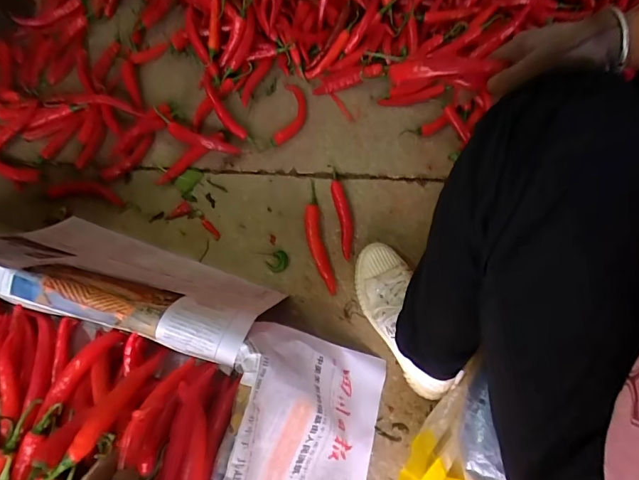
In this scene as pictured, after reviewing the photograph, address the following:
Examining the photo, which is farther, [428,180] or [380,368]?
[428,180]

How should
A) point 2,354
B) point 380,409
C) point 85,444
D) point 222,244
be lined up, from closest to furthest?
1. point 85,444
2. point 2,354
3. point 380,409
4. point 222,244

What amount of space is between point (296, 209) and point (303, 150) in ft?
0.356

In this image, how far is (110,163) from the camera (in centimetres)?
68.8

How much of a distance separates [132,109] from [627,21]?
26.83 inches

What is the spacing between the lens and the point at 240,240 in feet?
2.199

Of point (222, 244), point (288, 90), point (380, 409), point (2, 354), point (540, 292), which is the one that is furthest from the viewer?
point (288, 90)

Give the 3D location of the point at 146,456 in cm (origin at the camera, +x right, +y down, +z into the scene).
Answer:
(-17.4, 21.8, 42.1)

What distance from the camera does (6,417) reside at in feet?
1.424

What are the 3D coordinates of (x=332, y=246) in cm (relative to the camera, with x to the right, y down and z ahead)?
(2.1, 1.0, 67.5)

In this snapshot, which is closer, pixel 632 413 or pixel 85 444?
pixel 632 413

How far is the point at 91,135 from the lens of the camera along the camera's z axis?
2.284 ft

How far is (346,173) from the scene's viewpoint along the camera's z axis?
0.722 metres

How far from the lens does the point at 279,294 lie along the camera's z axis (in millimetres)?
633

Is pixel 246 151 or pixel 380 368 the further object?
pixel 246 151

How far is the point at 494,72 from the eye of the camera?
1.347ft

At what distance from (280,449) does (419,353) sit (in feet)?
0.659

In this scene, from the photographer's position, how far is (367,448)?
57.7cm

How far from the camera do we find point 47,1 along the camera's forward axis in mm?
777

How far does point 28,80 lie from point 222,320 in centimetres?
62.9

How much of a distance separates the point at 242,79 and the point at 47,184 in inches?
14.45

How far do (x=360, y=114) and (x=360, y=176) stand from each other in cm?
12.9

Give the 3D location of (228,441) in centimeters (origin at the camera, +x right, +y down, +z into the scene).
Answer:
(-8.8, 19.4, 40.3)
